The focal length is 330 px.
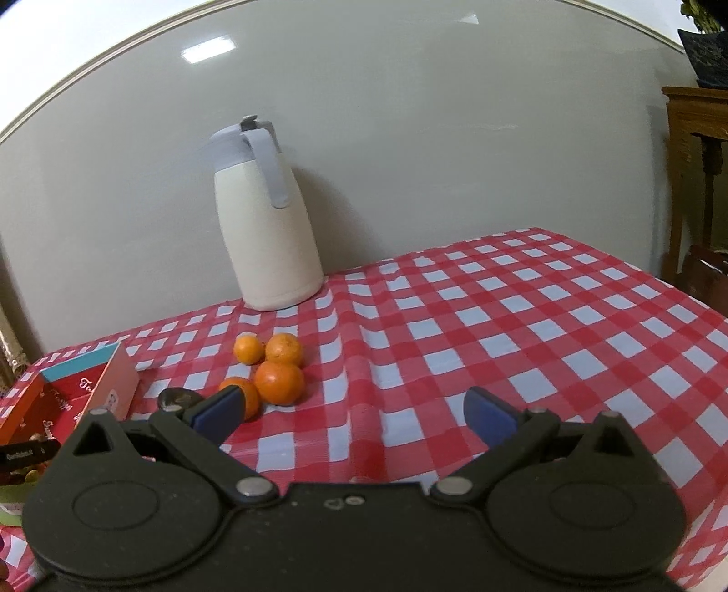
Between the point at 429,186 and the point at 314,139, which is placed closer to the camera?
the point at 314,139

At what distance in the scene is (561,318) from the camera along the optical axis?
30.6 cm

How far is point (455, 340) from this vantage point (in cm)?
31.9

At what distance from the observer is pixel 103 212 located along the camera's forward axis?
49.6cm

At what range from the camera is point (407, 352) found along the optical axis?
32.2cm

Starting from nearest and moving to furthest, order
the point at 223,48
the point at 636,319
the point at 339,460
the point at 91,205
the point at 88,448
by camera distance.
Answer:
the point at 88,448 → the point at 339,460 → the point at 636,319 → the point at 223,48 → the point at 91,205

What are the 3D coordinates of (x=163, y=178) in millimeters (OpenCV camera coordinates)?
(-336, -230, 494)

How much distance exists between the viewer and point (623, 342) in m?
0.242

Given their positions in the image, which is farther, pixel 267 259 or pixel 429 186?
pixel 429 186

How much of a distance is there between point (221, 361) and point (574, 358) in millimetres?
372

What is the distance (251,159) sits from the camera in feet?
1.288

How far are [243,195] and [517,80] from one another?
0.551 m

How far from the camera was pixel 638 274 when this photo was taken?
1.096 ft

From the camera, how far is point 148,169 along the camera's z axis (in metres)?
0.482

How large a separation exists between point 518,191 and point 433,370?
1.569ft

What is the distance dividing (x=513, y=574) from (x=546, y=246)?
0.547m

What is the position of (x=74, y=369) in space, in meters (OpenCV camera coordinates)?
(-0.381, 0.081, 0.338)

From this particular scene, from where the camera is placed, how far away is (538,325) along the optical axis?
1.002ft

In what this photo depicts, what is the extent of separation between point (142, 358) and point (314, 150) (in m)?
0.425

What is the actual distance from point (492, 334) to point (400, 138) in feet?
1.249

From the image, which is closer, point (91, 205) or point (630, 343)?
point (630, 343)

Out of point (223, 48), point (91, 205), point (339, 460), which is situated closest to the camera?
point (339, 460)

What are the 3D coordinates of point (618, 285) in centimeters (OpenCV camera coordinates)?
(32.4, -3.0, 32.6)
